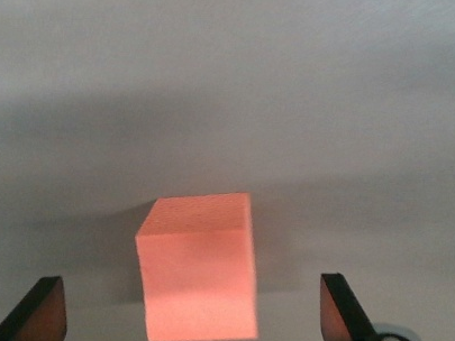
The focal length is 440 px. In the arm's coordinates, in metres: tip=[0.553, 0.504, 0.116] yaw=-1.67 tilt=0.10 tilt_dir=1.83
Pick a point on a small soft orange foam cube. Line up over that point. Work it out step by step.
Small soft orange foam cube: pixel (194, 245)
Spot straight below the gripper: (208, 228)
Error right in the picture ~ -0.006 m
Error up in the picture ~ -0.007 m
Picture right, in the arm's axes = (cos(yaw), sin(yaw)) = (cos(-1.67), sin(-1.67)) = (-0.099, -0.995)
Picture up, in the arm's axes = (-sin(yaw), cos(yaw)) = (0.995, -0.099)
Move = error right * picture right + error up * picture up = -0.006 * (-0.099, -0.995) + (-0.007) * (0.995, -0.099) = (-0.006, 0.007) m
Goal = tip + move = (0.553, 0.504) + (-0.006, 0.007) = (0.547, 0.511) m
Distance to move = sqrt((-0.006)**2 + 0.007**2) = 0.009 m
Lined up before the move (within 0.02 m)? 0.009 < 0.02, so yes
